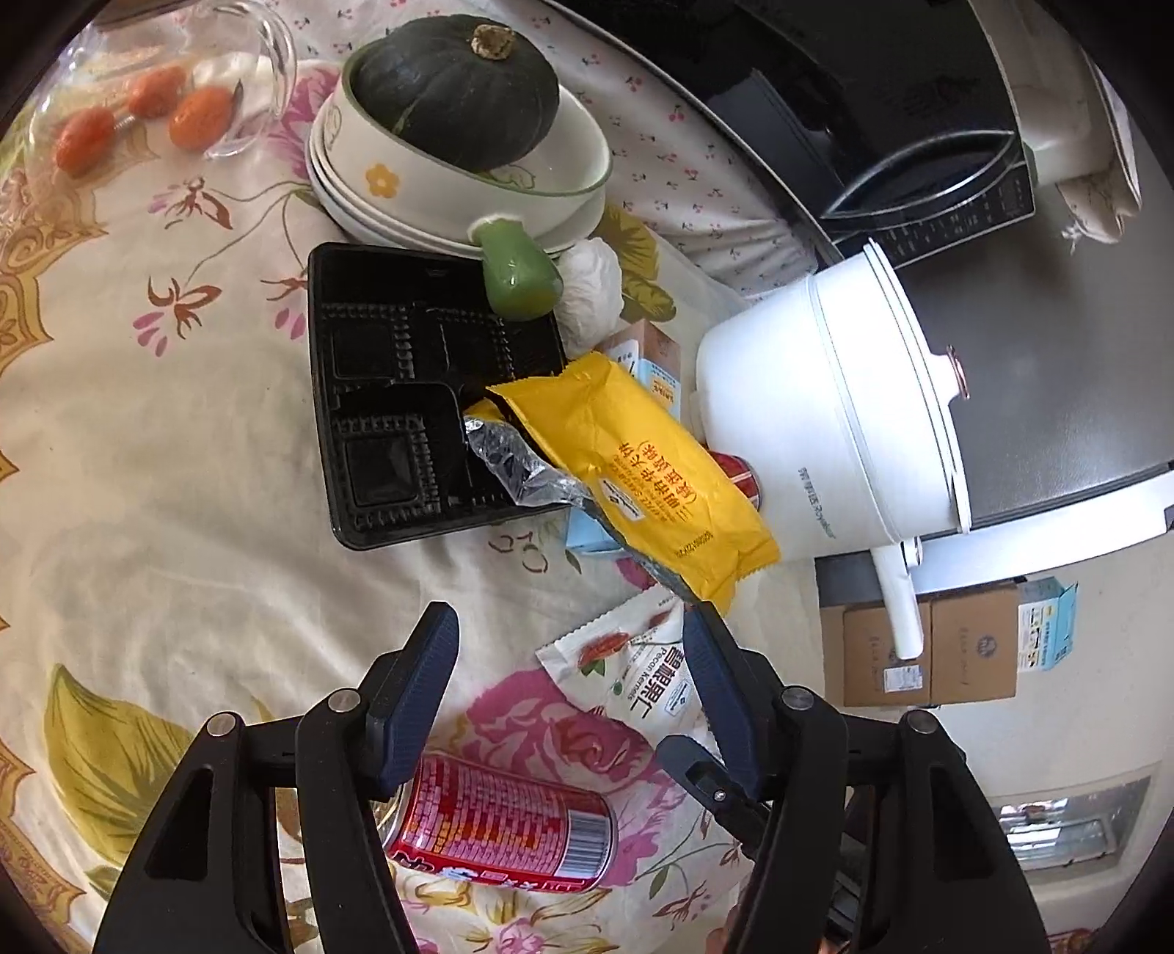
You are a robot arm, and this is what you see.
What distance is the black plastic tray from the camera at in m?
I'd say 0.184 meters.

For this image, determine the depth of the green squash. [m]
I'd say 0.136 meters.

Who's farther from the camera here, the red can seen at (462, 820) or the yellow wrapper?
The yellow wrapper lies farther out.

